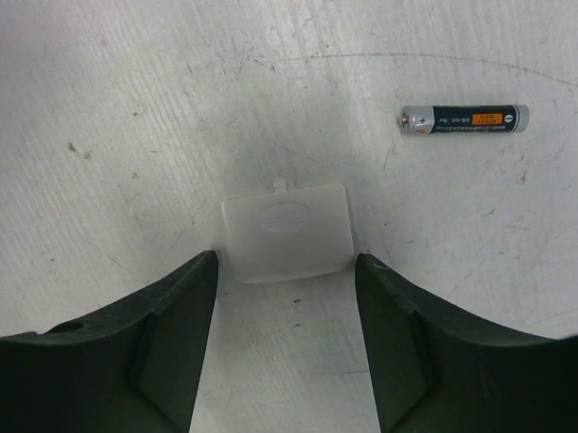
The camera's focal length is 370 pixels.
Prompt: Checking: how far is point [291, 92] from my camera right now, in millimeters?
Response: 135 mm from the camera.

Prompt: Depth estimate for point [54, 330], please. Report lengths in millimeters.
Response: It's about 73 mm away.

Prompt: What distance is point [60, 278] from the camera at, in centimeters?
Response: Roughly 15.6 cm.

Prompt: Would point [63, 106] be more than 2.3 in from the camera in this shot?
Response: yes

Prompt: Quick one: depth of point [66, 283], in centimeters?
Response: The depth is 15.6 cm.

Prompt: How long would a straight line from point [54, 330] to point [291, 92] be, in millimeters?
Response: Straight line: 103 mm.

